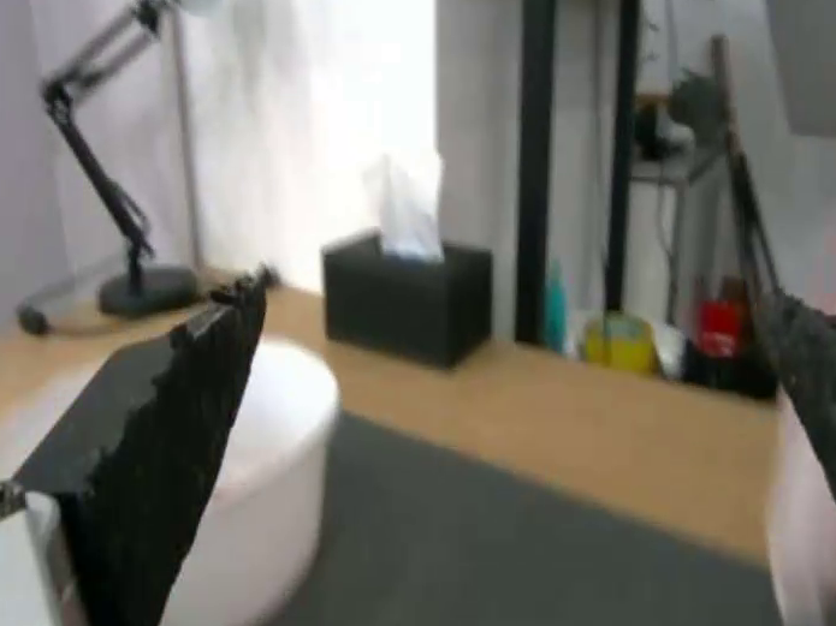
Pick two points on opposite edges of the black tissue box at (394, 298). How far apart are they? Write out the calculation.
Real span: about 23.1 cm
Edge pixels: (323, 288), (491, 312)
Apparent span = sqrt((491 - 323)^2 + (312 - 288)^2) = 170 px
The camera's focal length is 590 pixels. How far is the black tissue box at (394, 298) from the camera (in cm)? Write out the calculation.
Distance from the camera = focal length * real span / apparent span = 590 * 23.1 / 170 = 80.2 cm
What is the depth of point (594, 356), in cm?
107.2
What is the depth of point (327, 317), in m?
0.821
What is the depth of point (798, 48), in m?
1.616
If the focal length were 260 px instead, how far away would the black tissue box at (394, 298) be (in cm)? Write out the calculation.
Distance from the camera = focal length * real span / apparent span = 260 * 23.1 / 170 = 35.3 cm
